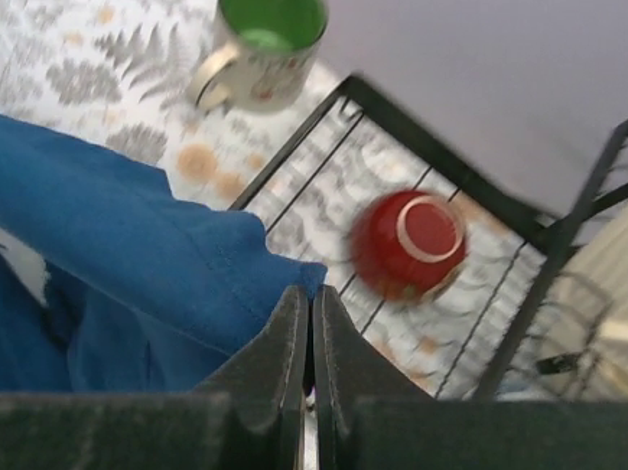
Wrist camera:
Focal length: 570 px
(1) Find a red bowl. Give the pixel, then the depth in centimeters. (Use "NOT_FOUND" if it's out of view.)
Solution: (409,244), 49.5 centimetres
